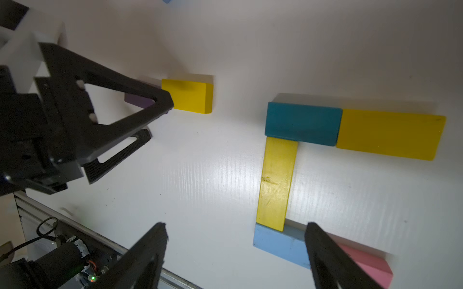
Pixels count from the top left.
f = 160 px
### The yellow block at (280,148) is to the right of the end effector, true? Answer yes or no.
yes

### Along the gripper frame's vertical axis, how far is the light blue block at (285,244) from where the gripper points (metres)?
0.073 m down

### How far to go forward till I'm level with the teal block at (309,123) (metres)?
0.069 m

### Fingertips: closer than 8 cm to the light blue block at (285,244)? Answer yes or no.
no

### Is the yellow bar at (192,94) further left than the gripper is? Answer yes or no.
yes

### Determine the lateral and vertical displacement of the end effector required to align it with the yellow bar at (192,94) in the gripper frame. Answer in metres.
0.046 m to the left, 0.053 m up

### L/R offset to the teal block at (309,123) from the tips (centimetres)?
6.4 cm to the right

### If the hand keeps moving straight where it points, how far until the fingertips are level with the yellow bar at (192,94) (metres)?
0.115 m

